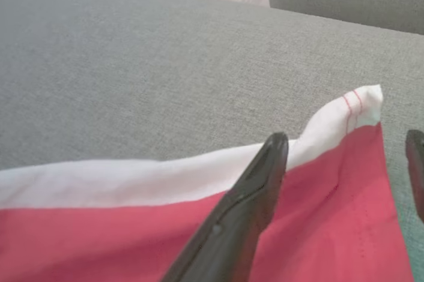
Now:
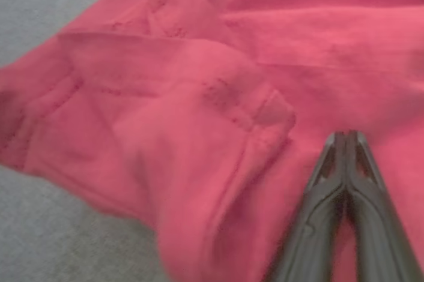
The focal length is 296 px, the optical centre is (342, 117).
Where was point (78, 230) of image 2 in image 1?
out of view
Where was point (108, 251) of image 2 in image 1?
out of view
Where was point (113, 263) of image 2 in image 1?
out of view
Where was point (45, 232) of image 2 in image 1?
out of view
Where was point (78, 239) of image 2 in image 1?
out of view
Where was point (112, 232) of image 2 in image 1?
out of view
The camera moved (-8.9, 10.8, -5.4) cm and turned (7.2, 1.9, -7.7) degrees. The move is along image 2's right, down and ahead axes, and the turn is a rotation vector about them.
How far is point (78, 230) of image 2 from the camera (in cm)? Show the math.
Same point in image 1: out of view, so can't triangulate
Depth ~ 11.1 cm
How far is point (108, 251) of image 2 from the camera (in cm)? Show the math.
Same point in image 1: out of view, so can't triangulate
Depth ~ 10.6 cm
